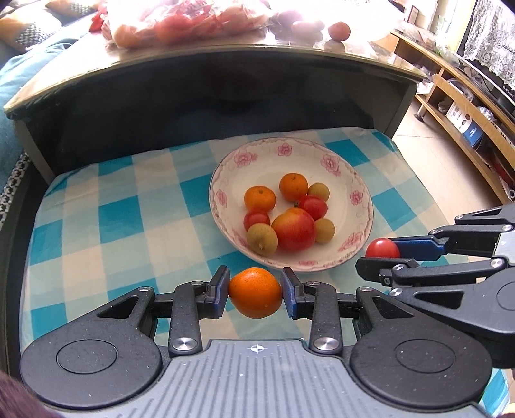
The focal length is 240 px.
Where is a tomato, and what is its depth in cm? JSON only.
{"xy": [381, 247], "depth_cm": 16.0}
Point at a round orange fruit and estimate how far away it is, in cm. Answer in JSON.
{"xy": [254, 291], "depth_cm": 12.9}
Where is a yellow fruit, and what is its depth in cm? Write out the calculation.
Position in the image: (324, 227)
Opposite edges: (324, 218), (325, 243)
Size in pixels = sqrt((325 - 324)^2 + (243 - 218)^2) = 25 px
Physical size ≈ 2.6 cm
Distance = focal length * physical size / size in pixels = 240 * 2.6 / 25 = 25.0 cm
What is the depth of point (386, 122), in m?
0.390
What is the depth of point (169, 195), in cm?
27.7
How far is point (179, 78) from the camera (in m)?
0.234
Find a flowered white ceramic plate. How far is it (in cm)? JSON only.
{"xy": [260, 163], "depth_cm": 29.8}
